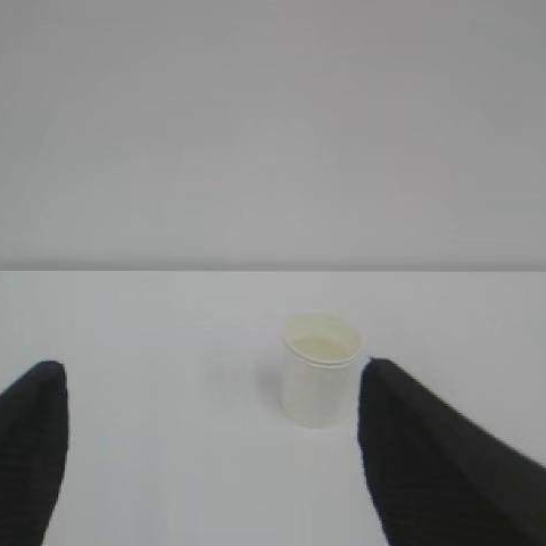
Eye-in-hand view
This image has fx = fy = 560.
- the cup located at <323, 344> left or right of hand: Right
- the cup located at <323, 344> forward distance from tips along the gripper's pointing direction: 36 centimetres
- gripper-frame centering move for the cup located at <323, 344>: Right by 11 centimetres, down by 19 centimetres
